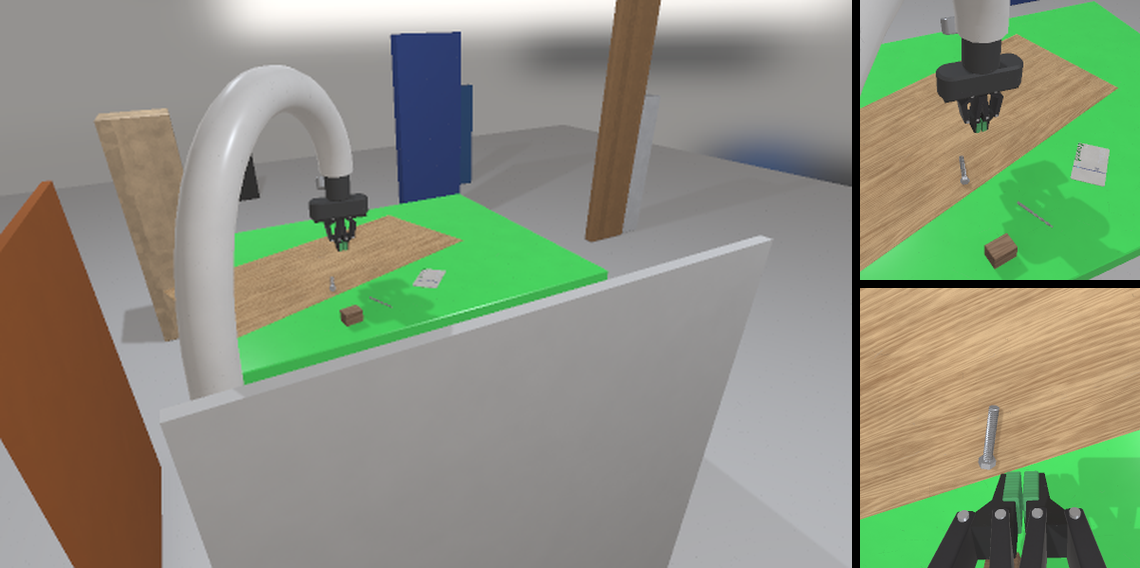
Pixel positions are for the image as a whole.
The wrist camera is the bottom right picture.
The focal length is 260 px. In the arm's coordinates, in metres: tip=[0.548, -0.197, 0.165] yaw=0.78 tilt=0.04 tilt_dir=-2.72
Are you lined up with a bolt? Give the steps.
Bolt: at (989, 442)
Where the gripper would land: (1031, 418)
Offset right in the picture ≈ -0.033 m
Offset up in the picture ≈ -0.015 m
Picture right, in the arm's axes = (cos(yaw), sin(yaw)) = (cos(0.78), sin(0.78)) = (0.711, 0.703)
Picture up, in the arm's axes = (-sin(yaw), cos(yaw)) = (-0.703, 0.711)
Move = offset right · picture right + offset up · picture up = -0.033 · (0.711, 0.703) + (-0.015) · (-0.703, 0.711) = (-0.013, -0.034) m
Target = tip + move = (0.548, -0.197) + (-0.013, -0.034) = (0.535, -0.231) m
Distance to move = √((-0.013)² + (-0.034)²) = 0.036 m
Lined up (within 0.02 m)? 0.036 ≥ 0.02, so no
